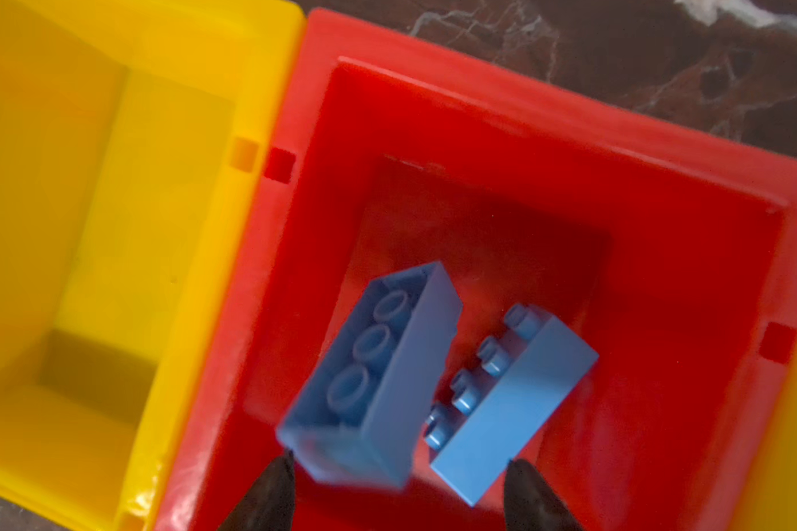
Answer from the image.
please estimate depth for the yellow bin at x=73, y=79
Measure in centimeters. 15.3 cm
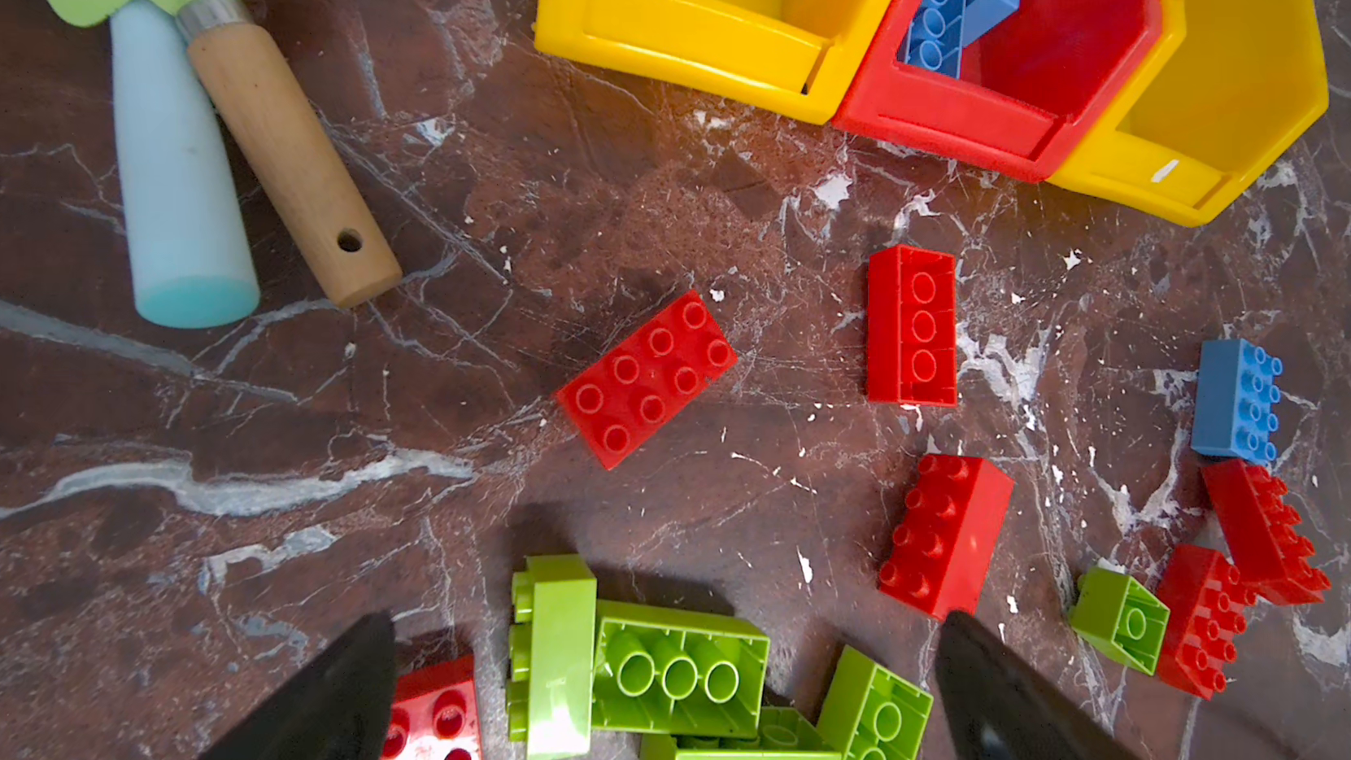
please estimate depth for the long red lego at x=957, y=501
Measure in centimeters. 22.8 cm
